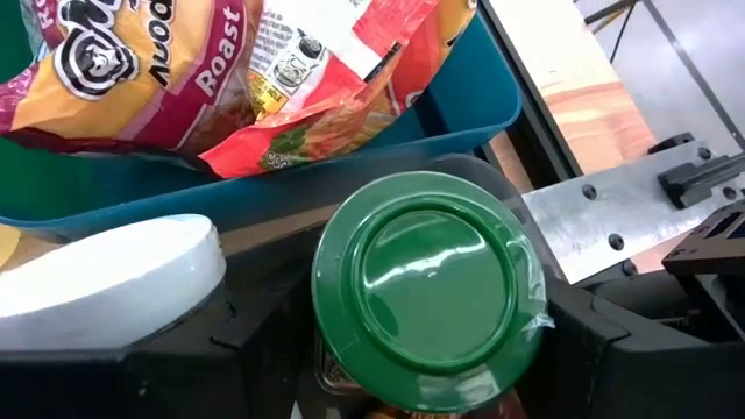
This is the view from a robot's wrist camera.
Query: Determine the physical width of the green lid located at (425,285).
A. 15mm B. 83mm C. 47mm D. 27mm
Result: C
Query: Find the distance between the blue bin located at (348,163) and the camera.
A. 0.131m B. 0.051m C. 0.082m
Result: A
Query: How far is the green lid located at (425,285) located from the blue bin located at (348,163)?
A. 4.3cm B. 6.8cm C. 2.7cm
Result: B
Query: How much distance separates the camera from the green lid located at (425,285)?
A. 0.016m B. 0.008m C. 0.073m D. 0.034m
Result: C
